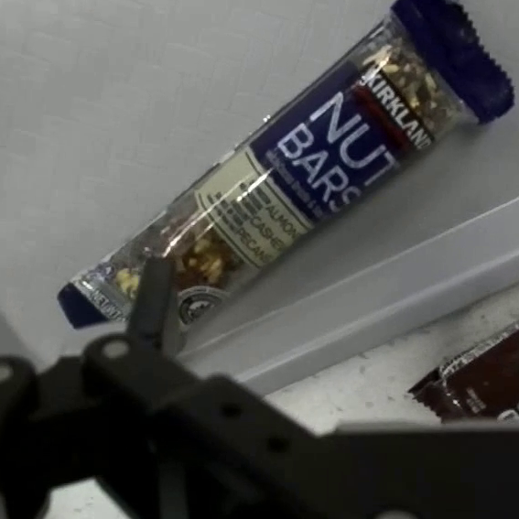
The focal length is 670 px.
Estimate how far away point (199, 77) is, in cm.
21.1
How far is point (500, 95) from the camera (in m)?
0.194
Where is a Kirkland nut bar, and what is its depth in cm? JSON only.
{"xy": [415, 84], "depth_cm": 19.5}
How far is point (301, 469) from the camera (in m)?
0.078
